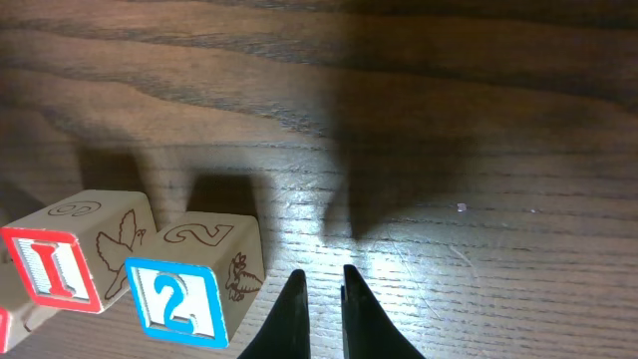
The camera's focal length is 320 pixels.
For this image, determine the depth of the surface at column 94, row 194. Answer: 12.1 centimetres.
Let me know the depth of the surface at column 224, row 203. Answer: 11.4 centimetres.
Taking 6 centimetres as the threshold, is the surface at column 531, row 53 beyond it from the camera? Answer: Yes.
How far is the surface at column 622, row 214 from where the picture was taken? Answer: 8.6 centimetres.
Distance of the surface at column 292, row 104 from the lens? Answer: 9.6 centimetres.
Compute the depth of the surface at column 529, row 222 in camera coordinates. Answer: 9.2 centimetres.
